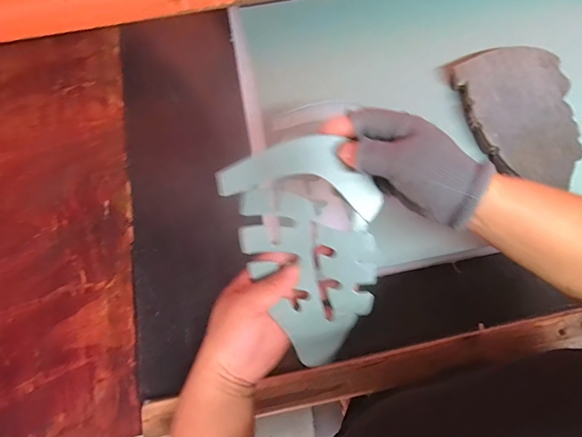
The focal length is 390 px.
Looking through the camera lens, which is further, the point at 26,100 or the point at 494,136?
the point at 26,100

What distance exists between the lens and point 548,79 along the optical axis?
17.15 inches

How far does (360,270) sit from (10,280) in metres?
0.41

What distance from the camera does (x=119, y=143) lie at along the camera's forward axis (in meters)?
0.51

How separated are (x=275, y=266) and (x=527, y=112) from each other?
1.112 feet

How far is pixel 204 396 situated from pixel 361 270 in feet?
0.51

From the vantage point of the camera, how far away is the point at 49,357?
441mm

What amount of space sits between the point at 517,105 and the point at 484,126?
1.98 inches

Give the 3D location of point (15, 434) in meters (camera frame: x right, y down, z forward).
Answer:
(-0.280, 0.221, 0.417)

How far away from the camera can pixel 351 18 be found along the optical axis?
0.63 m

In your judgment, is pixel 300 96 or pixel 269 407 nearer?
pixel 269 407

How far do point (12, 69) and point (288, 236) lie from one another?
49.6cm

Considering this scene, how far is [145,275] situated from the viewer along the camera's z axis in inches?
17.77

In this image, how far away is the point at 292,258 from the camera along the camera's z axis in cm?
31.9

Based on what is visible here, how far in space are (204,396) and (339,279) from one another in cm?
13.7

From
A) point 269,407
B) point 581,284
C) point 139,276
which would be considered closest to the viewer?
point 581,284

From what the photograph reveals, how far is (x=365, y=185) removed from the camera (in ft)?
1.02

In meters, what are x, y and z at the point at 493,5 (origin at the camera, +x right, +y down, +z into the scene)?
(0.315, -0.330, 0.584)

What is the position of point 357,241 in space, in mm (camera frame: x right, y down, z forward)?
(56, 19, 318)

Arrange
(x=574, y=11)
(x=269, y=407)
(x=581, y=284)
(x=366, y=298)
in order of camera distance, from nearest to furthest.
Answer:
(x=581, y=284)
(x=366, y=298)
(x=269, y=407)
(x=574, y=11)

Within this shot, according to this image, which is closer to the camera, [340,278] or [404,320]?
[340,278]

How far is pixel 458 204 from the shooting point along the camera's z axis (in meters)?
0.27

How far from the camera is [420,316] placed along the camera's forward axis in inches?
23.76
